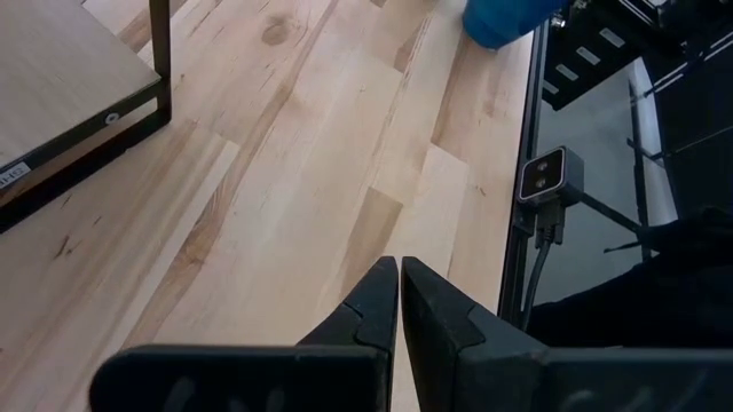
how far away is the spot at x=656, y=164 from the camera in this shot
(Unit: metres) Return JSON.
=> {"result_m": 2.176}
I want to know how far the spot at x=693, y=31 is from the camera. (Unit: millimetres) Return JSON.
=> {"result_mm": 580}
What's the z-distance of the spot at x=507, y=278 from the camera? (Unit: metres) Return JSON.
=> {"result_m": 0.308}
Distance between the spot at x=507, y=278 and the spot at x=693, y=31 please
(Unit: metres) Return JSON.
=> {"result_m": 0.588}
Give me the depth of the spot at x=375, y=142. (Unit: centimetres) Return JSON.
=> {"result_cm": 30.2}
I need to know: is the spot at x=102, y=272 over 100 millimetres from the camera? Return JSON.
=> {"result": true}
